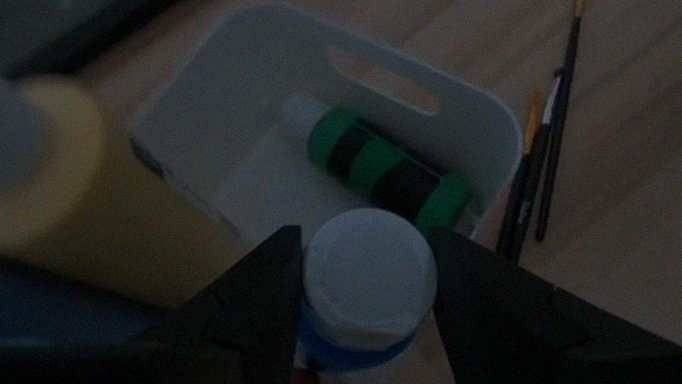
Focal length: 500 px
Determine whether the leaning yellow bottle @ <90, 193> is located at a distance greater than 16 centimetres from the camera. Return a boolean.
False
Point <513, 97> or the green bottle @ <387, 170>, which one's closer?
green bottle @ <387, 170>
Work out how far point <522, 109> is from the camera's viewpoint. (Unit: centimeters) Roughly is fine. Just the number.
26
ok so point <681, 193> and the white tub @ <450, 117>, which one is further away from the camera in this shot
point <681, 193>
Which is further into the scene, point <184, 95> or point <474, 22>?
point <474, 22>
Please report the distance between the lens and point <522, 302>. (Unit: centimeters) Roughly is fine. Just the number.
7
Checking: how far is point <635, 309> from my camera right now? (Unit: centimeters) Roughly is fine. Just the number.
22
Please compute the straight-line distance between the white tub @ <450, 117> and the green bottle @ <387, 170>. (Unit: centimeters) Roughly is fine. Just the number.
4
